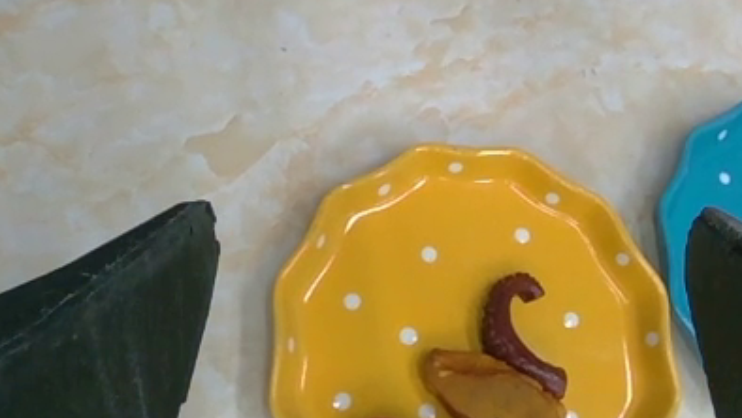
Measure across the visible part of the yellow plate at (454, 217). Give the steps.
Physical span ≈ 18.9 cm
Opposite edges: (275, 358), (671, 358)
Span in the image = 671 − 275 = 396 px
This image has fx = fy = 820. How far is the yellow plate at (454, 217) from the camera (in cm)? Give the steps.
Depth = focal length × physical span / span in the image = 820 × 18.9 / 396 = 39.1 cm
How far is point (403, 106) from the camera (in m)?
0.434
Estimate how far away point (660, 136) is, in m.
0.472
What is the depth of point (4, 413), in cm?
8.0
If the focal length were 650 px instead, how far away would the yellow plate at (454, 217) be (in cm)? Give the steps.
Depth = focal length × physical span / span in the image = 650 × 18.9 / 396 = 31.0 cm
